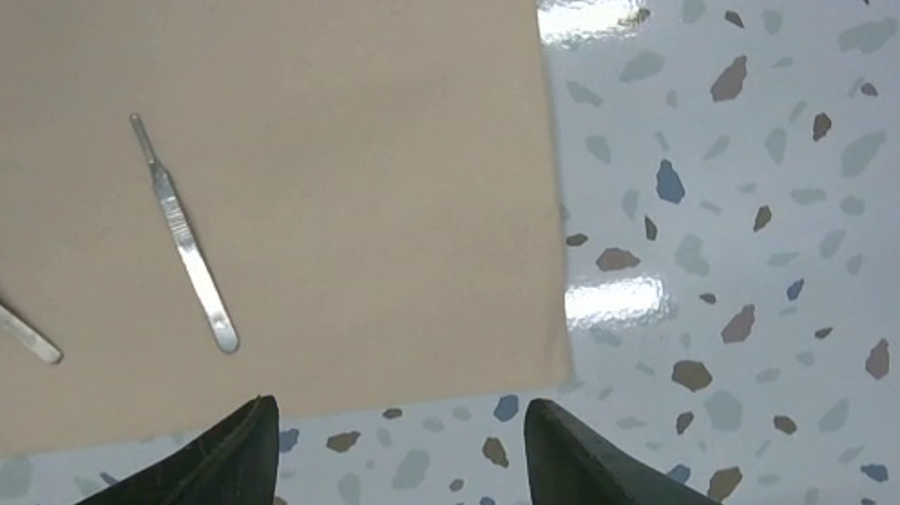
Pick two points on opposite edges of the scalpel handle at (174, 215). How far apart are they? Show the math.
True size ≈ 12.6 cm
Edge pixels: (132, 115), (232, 351)
Apparent size = √((232 − 132)² + (351 − 115)²) = 256 px
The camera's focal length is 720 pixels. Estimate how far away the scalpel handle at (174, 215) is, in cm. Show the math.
Distance = focal length × true size ÷ apparent size = 720 × 12.6 ÷ 256 = 35.4 cm
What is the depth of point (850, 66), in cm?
32.6
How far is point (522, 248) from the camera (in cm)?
35.3
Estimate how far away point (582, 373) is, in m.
0.37
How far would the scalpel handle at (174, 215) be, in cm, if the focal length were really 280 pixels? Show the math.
Distance = focal length × true size ÷ apparent size = 280 × 12.6 ÷ 256 = 13.8 cm
